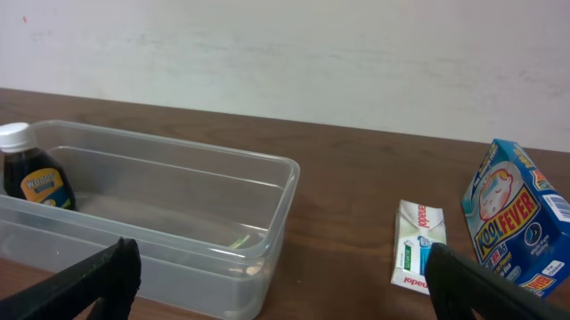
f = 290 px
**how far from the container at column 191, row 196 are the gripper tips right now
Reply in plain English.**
27.8 cm.

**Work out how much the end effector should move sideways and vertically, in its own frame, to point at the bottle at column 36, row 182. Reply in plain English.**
It's 25.8 cm to the left and 7.6 cm down in the gripper's frame.

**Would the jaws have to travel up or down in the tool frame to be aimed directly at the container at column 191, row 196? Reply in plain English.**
You'd move down.

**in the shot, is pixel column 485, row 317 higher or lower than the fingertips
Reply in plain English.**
Pixel column 485, row 317 is lower in the shot.

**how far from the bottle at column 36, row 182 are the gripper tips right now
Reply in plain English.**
32.8 cm.

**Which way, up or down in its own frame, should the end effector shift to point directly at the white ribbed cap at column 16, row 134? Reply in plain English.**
Move down.

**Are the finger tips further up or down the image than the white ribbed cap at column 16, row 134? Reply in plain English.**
The finger tips are further down in the image.

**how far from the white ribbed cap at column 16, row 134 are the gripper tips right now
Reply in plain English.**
32.2 cm.

